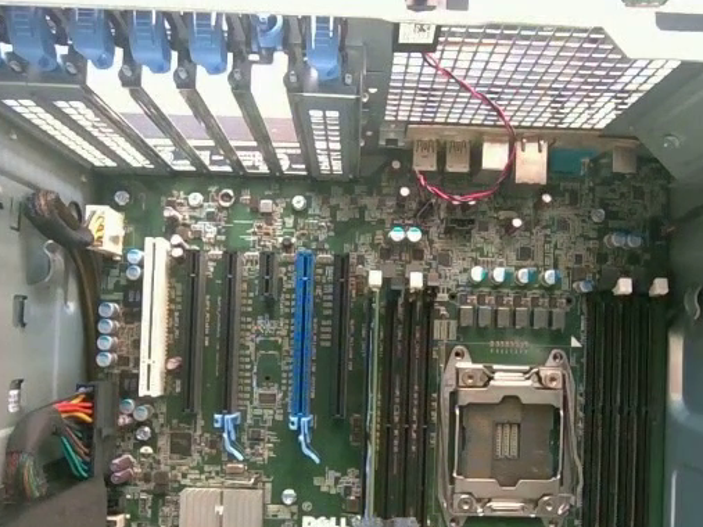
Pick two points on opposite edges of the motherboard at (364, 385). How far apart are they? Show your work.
True size ≈ 30.9 cm
Edge pixels: (116, 384), (657, 388)
Apparent size = √((657 − 116)² + (388 − 384)²) = 541 px
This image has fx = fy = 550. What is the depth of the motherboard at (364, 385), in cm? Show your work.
Depth = focal length × true size / apparent size = 550 × 30.9 / 541 = 31.4 cm
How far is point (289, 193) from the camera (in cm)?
31.4
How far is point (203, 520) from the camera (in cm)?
29.8
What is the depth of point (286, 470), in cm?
31.0
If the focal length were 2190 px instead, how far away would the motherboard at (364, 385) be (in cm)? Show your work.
Depth = focal length × true size / apparent size = 2190 × 30.9 / 541 = 125.1 cm
